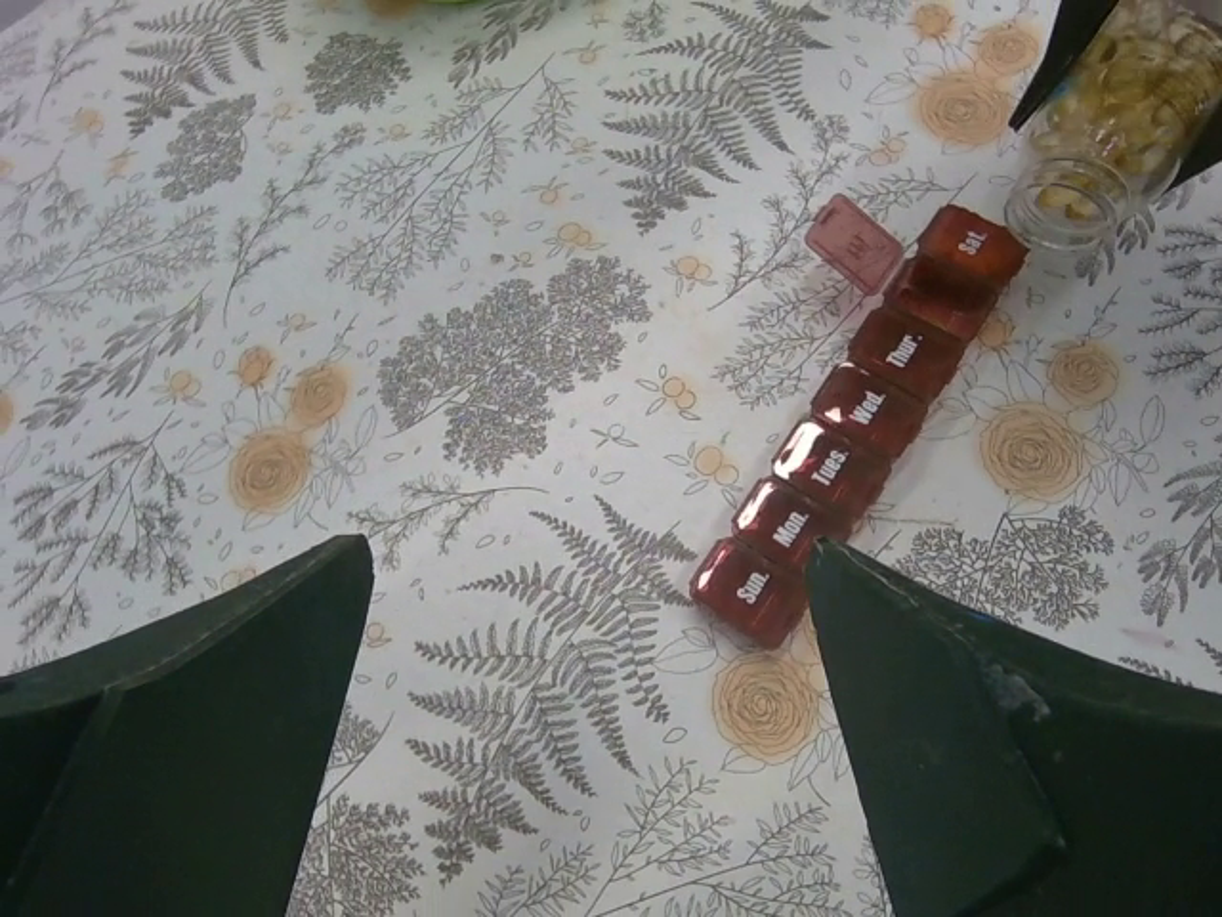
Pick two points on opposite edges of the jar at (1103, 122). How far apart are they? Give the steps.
Real size ≈ 4.9 cm
Edges: (1057, 88), (1173, 175)
Size in the image = √((1173 - 1057)² + (175 - 88)²) = 145 px
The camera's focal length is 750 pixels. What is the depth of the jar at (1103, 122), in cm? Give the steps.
Depth = focal length × real size / size in the image = 750 × 4.9 / 145 = 25.3 cm
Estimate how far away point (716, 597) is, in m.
0.28
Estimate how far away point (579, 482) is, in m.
0.32
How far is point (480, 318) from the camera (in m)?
0.35
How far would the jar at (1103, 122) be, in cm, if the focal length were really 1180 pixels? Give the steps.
Depth = focal length × real size / size in the image = 1180 × 4.9 / 145 = 39.9 cm
